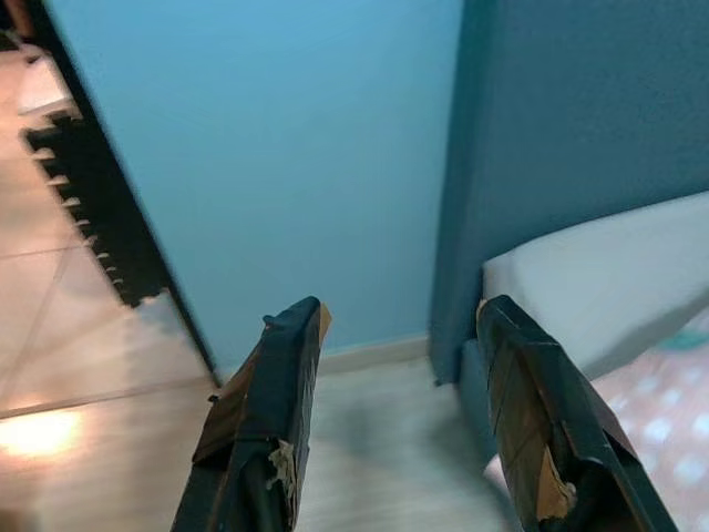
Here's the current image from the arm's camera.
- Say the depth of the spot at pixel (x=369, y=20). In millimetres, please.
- 484 millimetres
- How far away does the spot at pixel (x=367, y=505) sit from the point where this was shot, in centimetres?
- 77.1 centimetres
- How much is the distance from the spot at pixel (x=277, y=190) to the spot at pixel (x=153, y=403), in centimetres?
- 56.9 centimetres
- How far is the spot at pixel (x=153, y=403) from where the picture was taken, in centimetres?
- 90.6 centimetres
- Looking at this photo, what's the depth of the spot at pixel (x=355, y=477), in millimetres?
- 792 millimetres
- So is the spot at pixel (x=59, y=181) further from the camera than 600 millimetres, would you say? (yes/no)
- yes
